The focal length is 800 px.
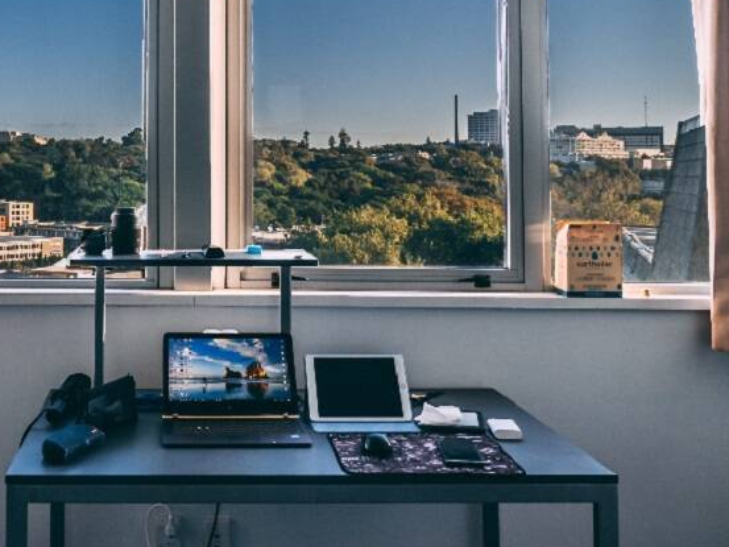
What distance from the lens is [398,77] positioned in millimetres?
2534

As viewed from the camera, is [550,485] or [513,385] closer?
[550,485]

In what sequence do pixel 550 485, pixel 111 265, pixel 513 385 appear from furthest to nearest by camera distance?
pixel 513 385 → pixel 111 265 → pixel 550 485

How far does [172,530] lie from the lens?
7.64ft

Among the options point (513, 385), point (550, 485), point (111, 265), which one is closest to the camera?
point (550, 485)

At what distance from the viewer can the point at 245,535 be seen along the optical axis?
94.1 inches

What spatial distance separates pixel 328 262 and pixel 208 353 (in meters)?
0.57

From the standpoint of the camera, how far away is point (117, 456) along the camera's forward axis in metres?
1.73

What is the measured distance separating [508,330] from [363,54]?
936mm

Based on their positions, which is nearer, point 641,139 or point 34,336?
point 34,336

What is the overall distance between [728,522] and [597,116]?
1.22 metres

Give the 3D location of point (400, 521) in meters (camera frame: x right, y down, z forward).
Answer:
(0.08, 0.70, 2.46)

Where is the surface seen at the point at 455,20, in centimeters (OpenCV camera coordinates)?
(27, -80, 255)

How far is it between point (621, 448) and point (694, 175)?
85 centimetres

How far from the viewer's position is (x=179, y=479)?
1.63 m

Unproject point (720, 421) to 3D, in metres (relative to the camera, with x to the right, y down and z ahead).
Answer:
(0.98, 0.40, 2.60)

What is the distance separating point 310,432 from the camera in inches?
79.5

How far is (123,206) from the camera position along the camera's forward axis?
2.34m

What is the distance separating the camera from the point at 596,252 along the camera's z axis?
2.55 m

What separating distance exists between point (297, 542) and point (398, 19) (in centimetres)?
160

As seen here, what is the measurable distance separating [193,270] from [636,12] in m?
1.59

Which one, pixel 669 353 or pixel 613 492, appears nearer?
pixel 613 492

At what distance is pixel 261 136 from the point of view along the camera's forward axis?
2472 mm
